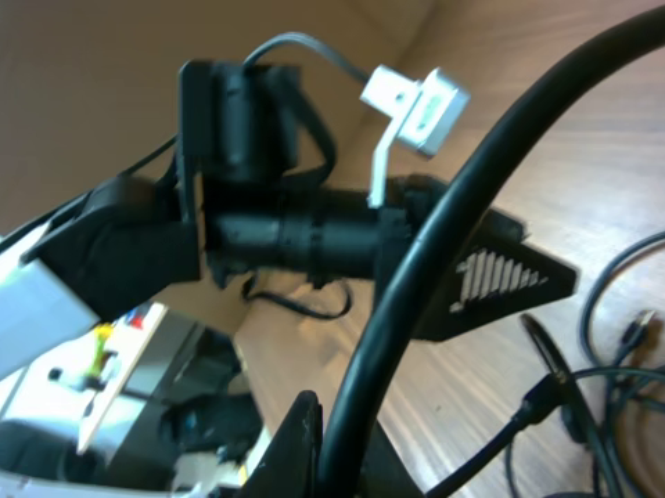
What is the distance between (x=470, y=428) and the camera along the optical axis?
418mm

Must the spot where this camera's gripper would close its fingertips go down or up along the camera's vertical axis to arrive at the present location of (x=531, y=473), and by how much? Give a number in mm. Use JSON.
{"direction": "down", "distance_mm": 146}

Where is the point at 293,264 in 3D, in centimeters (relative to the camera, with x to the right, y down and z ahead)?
(-2.3, 0.9, 26.5)

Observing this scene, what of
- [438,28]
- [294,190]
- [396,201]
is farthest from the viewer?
[438,28]

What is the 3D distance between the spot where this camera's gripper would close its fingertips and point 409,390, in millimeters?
428

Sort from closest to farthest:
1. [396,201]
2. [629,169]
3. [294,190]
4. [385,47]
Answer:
[396,201]
[294,190]
[629,169]
[385,47]

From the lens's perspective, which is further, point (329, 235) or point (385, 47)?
point (385, 47)

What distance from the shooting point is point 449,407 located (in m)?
0.446

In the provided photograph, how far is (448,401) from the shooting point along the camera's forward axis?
44.9cm

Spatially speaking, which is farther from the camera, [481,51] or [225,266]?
[481,51]

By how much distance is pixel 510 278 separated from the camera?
0.222 meters

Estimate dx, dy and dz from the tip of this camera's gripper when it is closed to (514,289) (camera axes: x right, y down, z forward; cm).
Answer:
(9.0, -1.4, 12.7)

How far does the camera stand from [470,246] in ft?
0.691

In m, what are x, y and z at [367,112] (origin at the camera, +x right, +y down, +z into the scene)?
(0.070, -0.268, 0.882)

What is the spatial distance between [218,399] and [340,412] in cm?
244.0

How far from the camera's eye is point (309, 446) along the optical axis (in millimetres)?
68

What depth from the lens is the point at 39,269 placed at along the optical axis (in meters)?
0.227

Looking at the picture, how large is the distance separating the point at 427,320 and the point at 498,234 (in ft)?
0.173

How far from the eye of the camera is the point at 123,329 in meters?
2.146

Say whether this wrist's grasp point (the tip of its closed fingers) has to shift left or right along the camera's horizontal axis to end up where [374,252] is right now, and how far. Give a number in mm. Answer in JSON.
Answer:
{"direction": "right", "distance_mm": 24}

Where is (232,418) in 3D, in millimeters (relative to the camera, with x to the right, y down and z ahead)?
(-503, 852, 2253)

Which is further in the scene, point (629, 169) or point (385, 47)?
point (385, 47)

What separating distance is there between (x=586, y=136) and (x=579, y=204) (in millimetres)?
80

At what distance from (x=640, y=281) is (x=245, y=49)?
68.7 cm

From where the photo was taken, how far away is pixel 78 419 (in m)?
2.530

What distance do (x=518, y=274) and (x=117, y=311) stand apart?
21.3 cm

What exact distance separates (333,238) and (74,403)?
278.1 cm
